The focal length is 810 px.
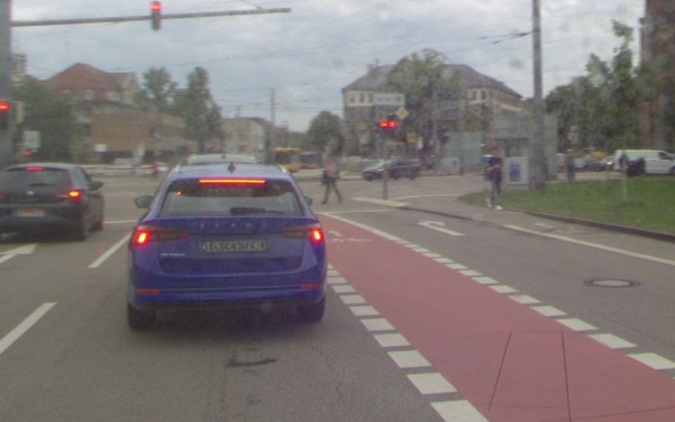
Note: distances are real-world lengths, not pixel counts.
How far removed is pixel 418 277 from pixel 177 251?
4.44 metres

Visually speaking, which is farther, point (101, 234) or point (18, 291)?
point (101, 234)

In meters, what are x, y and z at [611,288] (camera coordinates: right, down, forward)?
(3.27, 0.90, 9.40)

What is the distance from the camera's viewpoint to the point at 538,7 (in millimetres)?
31552

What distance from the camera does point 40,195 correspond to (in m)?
15.6

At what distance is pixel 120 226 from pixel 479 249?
929 centimetres

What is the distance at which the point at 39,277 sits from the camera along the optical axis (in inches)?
432

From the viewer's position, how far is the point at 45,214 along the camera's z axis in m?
15.4

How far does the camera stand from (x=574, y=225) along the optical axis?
60.2 ft

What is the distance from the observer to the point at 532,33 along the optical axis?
1256 inches

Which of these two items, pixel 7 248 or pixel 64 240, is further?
pixel 64 240

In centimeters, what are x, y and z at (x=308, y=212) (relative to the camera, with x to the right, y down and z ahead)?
(-23, 1, 712)

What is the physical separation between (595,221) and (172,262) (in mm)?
13401

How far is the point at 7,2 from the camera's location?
24.4m

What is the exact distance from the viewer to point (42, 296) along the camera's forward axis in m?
9.42

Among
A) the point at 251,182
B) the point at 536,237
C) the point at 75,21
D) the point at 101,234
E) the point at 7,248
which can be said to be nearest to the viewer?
the point at 251,182

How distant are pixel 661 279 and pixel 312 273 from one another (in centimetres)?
542

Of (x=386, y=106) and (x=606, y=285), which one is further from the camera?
(x=386, y=106)

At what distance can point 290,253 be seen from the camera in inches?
273

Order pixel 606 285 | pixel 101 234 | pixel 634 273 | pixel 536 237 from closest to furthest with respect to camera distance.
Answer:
pixel 606 285, pixel 634 273, pixel 536 237, pixel 101 234

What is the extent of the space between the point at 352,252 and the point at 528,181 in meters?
20.5

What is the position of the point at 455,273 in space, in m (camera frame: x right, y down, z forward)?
(1.59, 0.81, 10.84)

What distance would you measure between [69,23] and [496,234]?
15.1 metres
